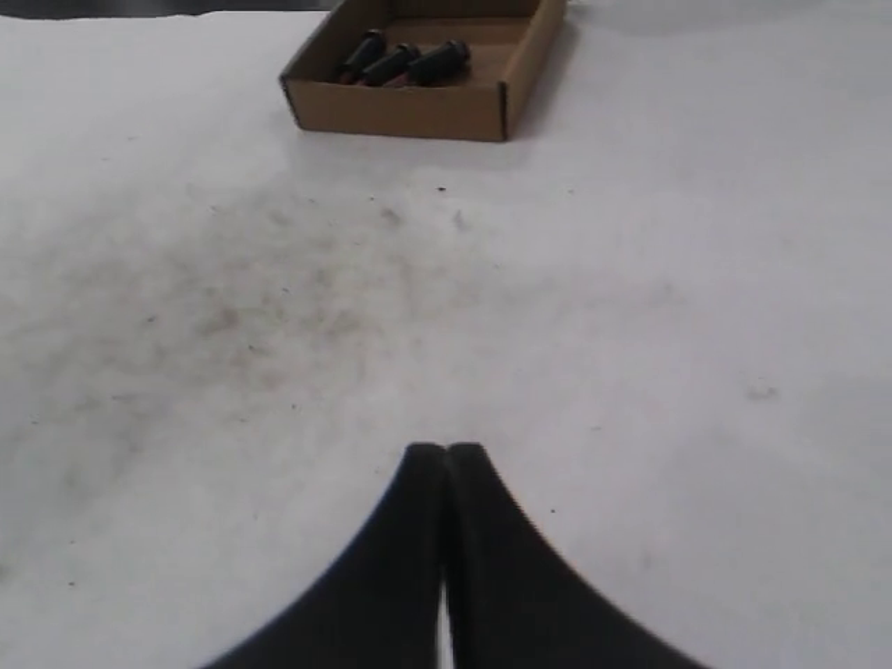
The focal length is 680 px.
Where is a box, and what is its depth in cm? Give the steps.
Position in the image: (404, 113)
Edges: (283, 71), (541, 71)
Apparent span = 541 - 283 = 258 px
Actual span ≈ 16.4 cm
Distance = focal length * actual span / apparent span = 680 * 16.4 / 258 = 43.2 cm
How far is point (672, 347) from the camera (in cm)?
29.6
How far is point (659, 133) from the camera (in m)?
0.397
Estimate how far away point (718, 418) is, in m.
0.270
